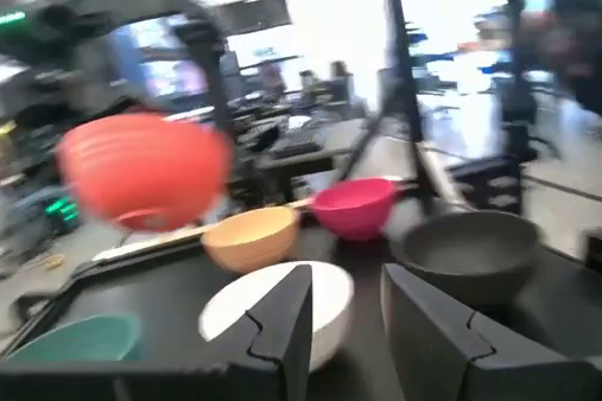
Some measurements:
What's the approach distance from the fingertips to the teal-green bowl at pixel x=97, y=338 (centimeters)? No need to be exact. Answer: 26 centimeters
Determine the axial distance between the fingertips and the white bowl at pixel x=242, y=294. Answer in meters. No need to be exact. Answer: 0.28 meters
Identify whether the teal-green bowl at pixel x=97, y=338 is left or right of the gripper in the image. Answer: left
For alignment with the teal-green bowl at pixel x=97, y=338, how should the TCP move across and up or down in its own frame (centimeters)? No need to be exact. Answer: left 26 centimeters; down 22 centimeters
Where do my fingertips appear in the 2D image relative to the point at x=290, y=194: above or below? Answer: below
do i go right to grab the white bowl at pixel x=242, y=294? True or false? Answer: false
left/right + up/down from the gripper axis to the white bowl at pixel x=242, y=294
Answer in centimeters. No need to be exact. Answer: left 9 centimeters; down 17 centimeters
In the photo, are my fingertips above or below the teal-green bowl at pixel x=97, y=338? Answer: above
